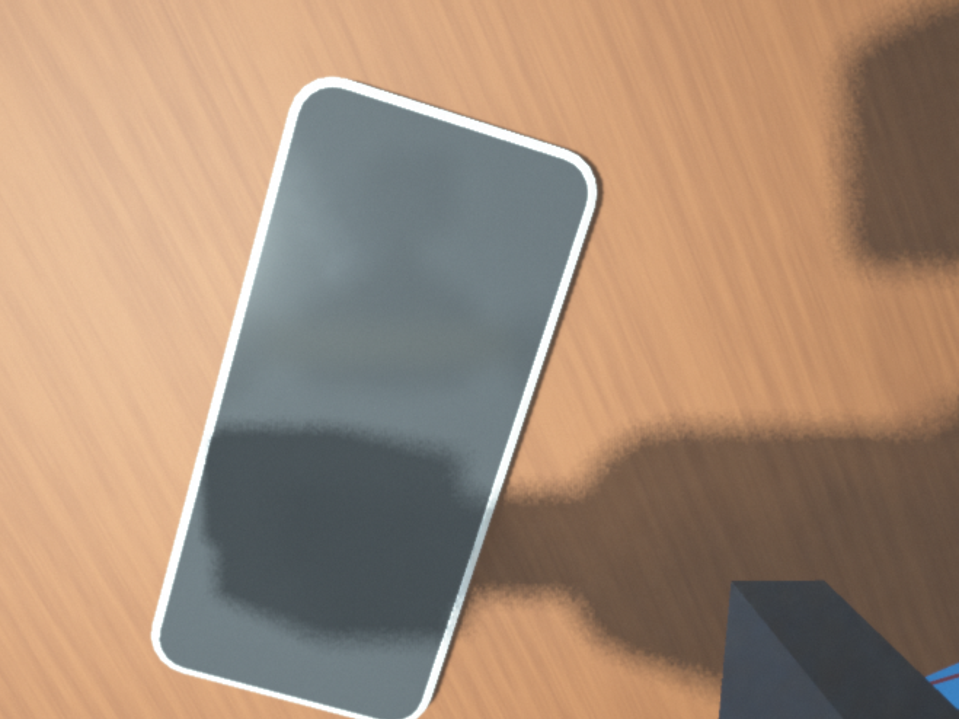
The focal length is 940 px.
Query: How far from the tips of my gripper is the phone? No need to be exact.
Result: approx. 94 mm
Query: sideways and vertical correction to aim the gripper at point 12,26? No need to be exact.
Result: 71 mm left / 91 mm up
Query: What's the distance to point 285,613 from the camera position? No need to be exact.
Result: approx. 219 mm
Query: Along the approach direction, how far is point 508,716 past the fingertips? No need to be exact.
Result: approx. 99 mm
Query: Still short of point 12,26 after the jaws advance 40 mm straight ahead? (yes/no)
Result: yes
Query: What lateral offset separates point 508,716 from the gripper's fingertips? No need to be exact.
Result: 37 mm right
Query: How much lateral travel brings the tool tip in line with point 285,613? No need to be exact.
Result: 16 mm left
